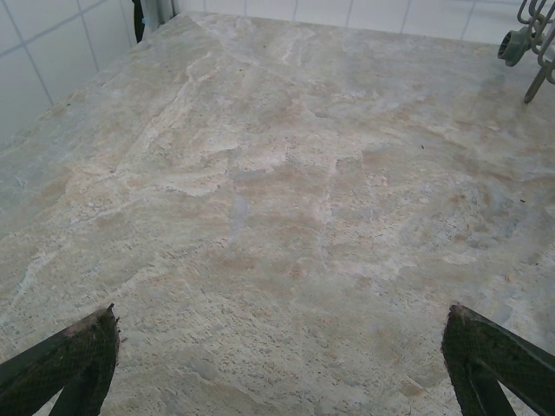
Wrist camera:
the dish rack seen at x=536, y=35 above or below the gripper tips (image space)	above
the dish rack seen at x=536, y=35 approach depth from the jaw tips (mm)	303
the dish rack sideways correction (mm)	252 to the right
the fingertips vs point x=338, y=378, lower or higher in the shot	higher
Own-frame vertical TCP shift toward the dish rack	up
